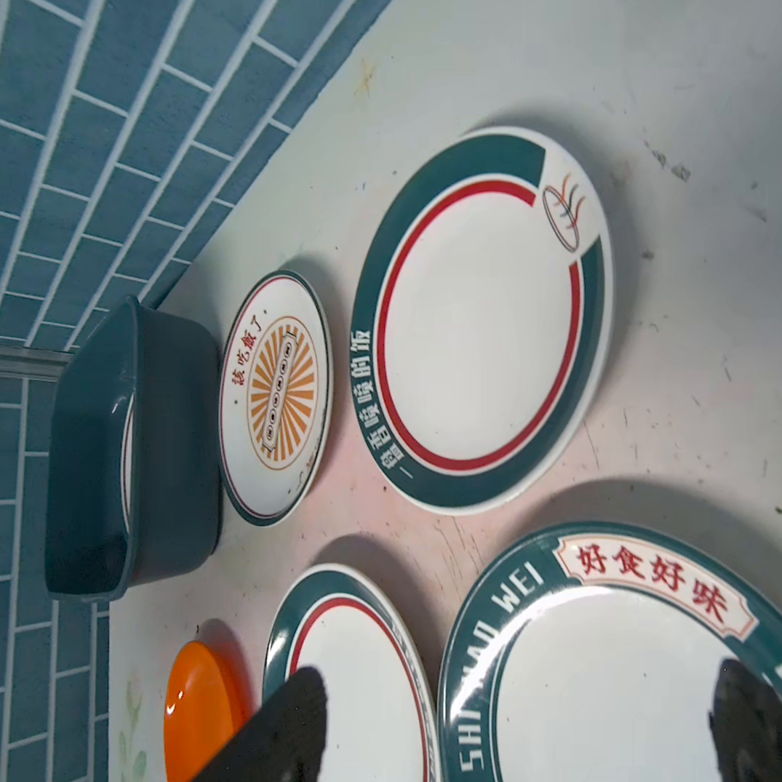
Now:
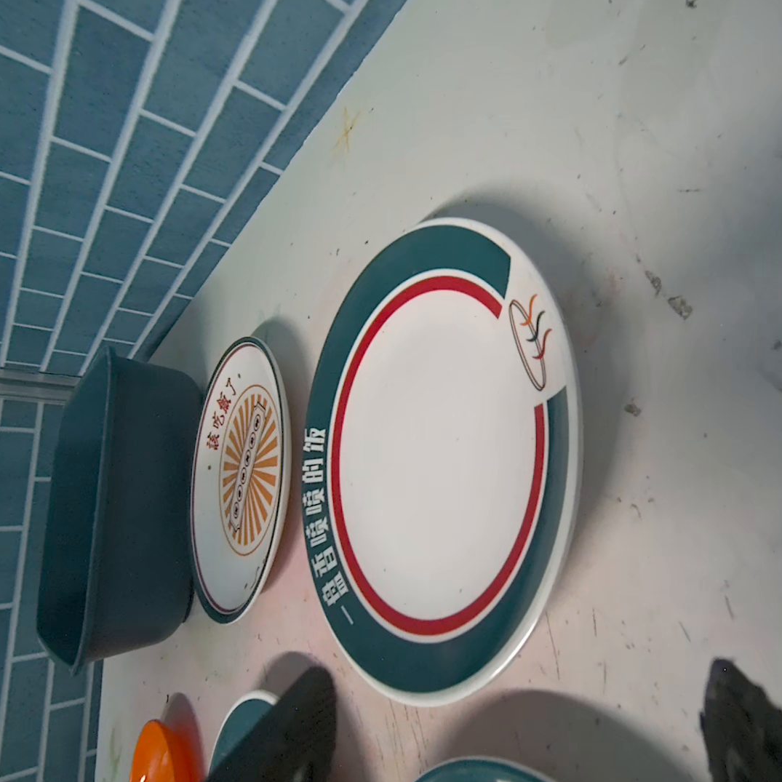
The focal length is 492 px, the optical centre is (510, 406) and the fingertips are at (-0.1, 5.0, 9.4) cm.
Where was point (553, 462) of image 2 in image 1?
[589, 303]
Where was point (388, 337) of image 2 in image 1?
[427, 243]
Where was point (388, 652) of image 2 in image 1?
[447, 487]
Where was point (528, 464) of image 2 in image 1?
[566, 313]
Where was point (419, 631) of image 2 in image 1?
[473, 466]
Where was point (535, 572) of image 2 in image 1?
[574, 394]
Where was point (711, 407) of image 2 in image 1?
[709, 239]
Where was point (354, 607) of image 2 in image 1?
[411, 465]
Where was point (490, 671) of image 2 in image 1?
[539, 472]
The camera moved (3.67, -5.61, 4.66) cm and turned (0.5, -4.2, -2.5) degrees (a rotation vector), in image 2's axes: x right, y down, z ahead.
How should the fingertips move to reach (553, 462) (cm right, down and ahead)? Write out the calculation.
Same point in image 1: (589, 303)
Lens distortion: small, but non-square pixels can throw off triangulation
Estimated depth ≈ 15.9 cm
Right of the camera = (x − centre x) × depth ÷ focal length = (553 − 510) × 15.9 ÷ 492 = 1.4 cm
Down from the camera = (y − centre y) × depth ÷ focal length = (462 − 406) × 15.9 ÷ 492 = 1.8 cm
From the fingertips = (right, down, depth) − fingertips = (1.4, 1.8, 15.9) − (-0.1, 5.0, 9.4) = (1.5, -3.2, 6.5) cm
Between the fingers? no
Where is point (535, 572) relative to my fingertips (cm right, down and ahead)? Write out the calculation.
Same point in image 1: (574, 394)
Lens distortion: small
Without the rotation = (574, 394) rotated by (-0.5, 4.2, 2.5) degrees = (611, 402)
Parallax in y = 402 − 572 = -170 px
Pixels from centre = 402 − 406 = -4 px
Depth = (focal length × move down − pixels from centre × move ahead) ÷ parallax = (492 × (-5.61) − (-4) × 4.66) ÷ (-170) = (-2760.12 − (-18.64)) ÷ (-170) = -2741.48 ÷ (-170) = 16.1 cm
Right of the camera ≈ 0.8 cm
Down from the camera ≈ 5.0 cm
From the fingertips = (right, down, depth) − fingertips = (0.8, 5.0, 16.1) − (-0.1, 5.0, 9.4) = (0.9, 0.0, 6.7) cm
Between the fingers? no
